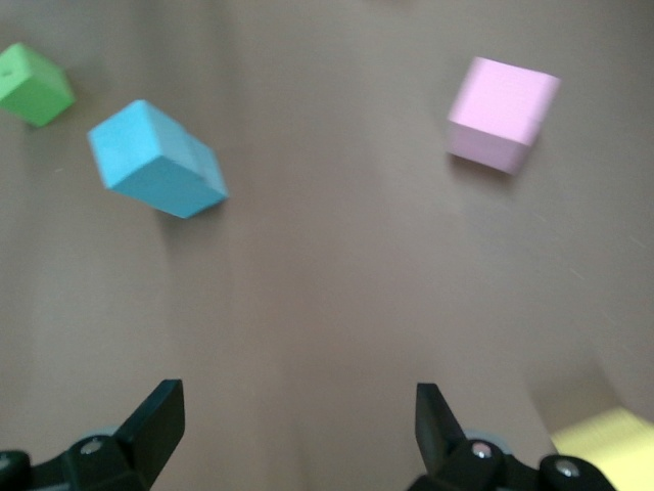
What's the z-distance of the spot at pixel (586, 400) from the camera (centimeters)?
I'd say 31 centimeters.
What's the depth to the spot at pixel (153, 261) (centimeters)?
It's roughly 45 centimeters from the lens.
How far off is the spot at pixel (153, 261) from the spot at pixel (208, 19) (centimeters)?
Roughly 30 centimeters.
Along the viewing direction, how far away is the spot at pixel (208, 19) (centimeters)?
It's about 49 centimeters away.
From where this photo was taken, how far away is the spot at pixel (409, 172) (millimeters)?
Maybe 387 millimeters.
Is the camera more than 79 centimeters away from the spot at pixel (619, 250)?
Nope
